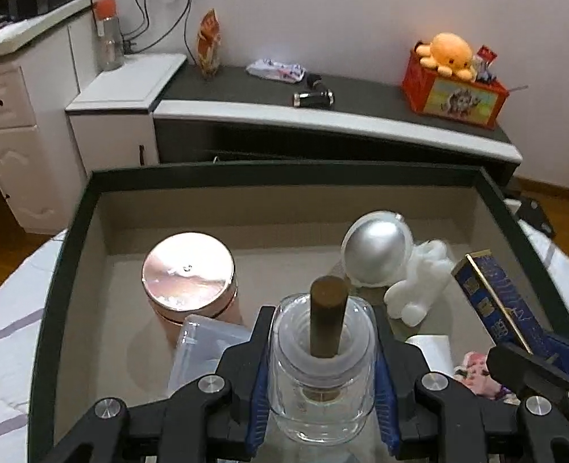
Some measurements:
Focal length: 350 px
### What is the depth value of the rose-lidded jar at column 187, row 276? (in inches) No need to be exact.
6 in

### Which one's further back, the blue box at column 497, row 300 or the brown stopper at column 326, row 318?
The blue box

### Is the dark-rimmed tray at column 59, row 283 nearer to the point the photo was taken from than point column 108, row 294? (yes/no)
Yes

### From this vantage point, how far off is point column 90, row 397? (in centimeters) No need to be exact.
15 cm

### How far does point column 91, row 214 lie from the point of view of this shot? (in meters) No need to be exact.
0.19 m

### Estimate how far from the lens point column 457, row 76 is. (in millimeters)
916 mm

